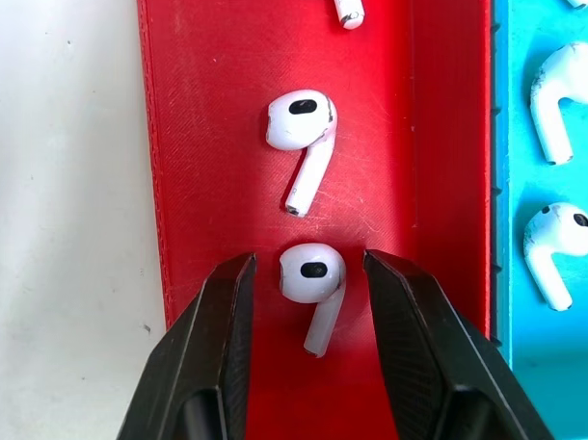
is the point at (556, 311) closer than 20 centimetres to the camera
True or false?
True.
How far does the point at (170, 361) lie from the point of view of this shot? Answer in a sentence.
It's 6.1 centimetres away.
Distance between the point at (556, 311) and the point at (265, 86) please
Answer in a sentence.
They're about 11.5 centimetres apart.
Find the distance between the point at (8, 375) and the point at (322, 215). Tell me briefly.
Roughly 9.9 centimetres in a straight line.
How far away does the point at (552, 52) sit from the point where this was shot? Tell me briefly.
Maybe 11.7 centimetres.
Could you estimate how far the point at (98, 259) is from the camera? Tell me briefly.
Maybe 10.6 centimetres.
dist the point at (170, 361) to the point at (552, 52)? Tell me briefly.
About 13.6 centimetres, straight-line.
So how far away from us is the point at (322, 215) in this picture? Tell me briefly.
10.9 centimetres.
